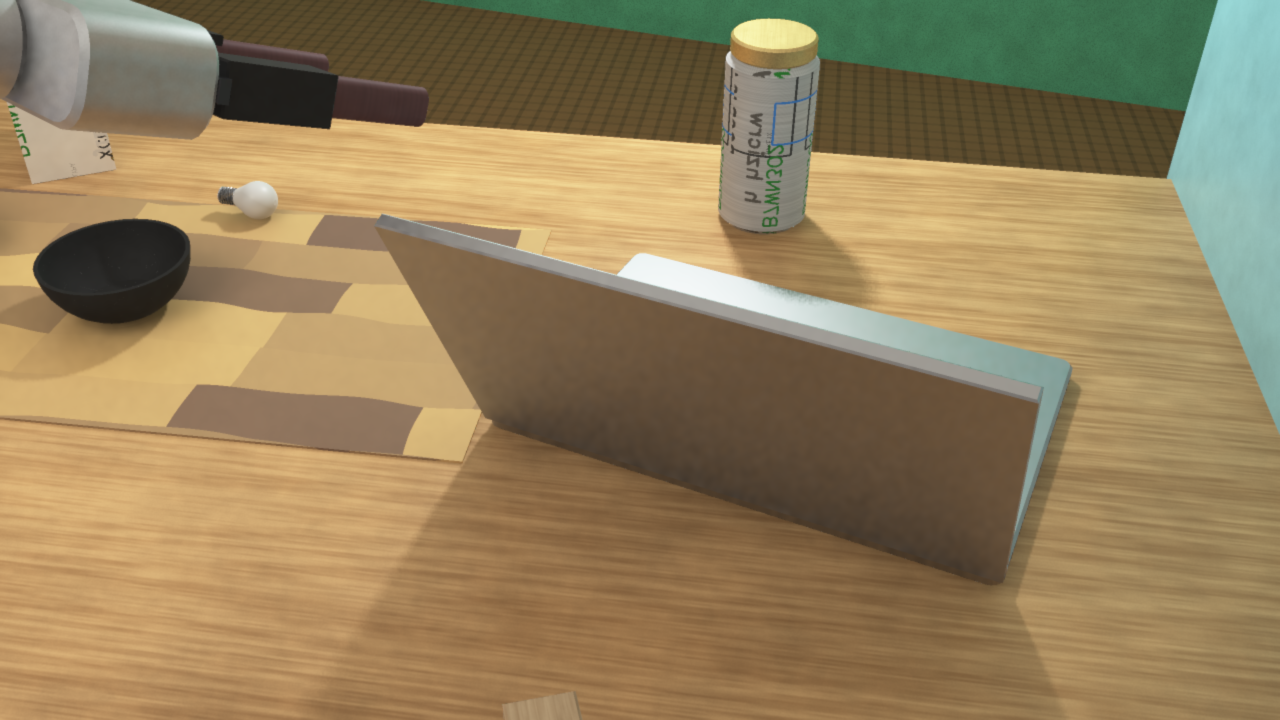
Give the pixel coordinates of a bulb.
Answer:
(251, 199)

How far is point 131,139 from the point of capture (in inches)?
42.66

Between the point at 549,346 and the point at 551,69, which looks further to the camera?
the point at 551,69

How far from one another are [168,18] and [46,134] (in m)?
0.571

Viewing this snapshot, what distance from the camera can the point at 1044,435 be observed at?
0.744m

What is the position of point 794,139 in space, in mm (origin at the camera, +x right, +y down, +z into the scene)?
(114, -162, 911)

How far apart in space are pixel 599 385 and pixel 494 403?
107 mm

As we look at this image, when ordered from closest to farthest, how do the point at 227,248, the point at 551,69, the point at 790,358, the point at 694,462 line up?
the point at 790,358 < the point at 694,462 < the point at 227,248 < the point at 551,69

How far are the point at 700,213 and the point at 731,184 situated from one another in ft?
0.169

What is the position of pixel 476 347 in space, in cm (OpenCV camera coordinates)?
(-8.9, -0.7, 67.2)

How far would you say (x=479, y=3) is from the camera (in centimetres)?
321.5

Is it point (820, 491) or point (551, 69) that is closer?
point (820, 491)

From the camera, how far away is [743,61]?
88.5cm

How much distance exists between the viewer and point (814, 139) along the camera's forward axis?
2.615 m

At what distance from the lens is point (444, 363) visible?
0.815 meters

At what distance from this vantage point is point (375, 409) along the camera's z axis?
0.775 meters

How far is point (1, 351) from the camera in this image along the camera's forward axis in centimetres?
82.1

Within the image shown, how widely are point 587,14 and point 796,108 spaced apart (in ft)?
7.696

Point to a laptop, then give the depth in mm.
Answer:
[750,392], 583 mm
